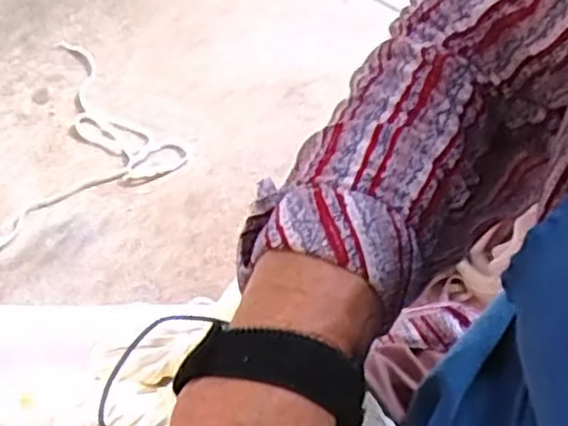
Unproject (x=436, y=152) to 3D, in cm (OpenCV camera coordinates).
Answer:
(5.5, -2.1, 28.5)

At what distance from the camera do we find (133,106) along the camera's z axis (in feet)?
3.67

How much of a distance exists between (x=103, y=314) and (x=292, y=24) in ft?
2.84

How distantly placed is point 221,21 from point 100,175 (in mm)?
524

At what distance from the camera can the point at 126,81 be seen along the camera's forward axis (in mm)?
1174

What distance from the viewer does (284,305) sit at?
248 millimetres

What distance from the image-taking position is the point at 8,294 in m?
0.80

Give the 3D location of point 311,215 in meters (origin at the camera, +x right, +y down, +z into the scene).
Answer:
(0.009, 0.002, 0.268)

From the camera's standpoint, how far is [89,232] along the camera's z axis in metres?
0.90

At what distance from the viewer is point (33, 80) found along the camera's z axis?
3.665ft

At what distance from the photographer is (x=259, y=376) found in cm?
22.8

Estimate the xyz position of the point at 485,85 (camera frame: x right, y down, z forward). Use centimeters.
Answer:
(7.3, -4.6, 29.4)

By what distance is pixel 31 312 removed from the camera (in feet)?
2.40

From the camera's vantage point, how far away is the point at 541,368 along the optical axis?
24.5cm
